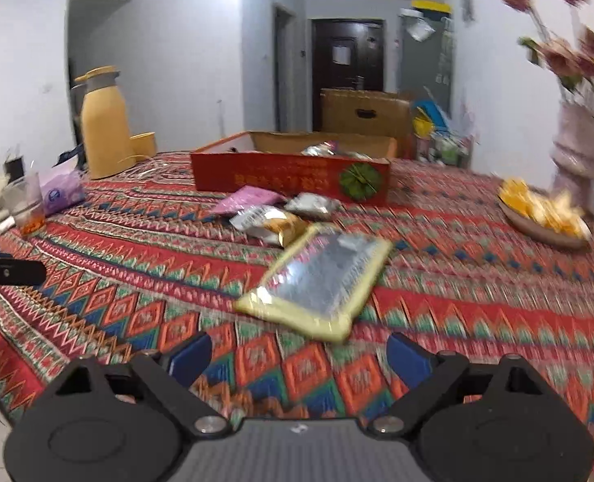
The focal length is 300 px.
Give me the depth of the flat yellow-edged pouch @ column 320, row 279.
0.26 m or so.
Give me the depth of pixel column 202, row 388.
0.17 m or so.
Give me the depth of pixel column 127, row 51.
2.70 m or so.
